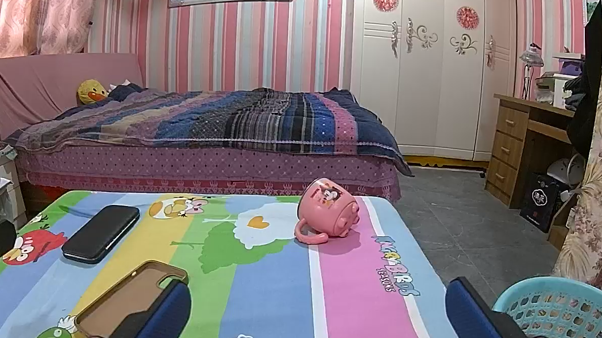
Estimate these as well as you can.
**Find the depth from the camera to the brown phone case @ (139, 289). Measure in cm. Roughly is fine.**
32 centimetres

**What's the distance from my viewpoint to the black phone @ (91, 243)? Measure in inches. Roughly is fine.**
15 inches

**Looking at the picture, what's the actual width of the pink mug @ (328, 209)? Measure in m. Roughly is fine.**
0.08 metres

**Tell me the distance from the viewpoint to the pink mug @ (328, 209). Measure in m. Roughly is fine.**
0.44 metres

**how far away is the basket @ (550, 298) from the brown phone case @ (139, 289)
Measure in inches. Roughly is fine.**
21 inches

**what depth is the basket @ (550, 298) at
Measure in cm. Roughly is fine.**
33 centimetres

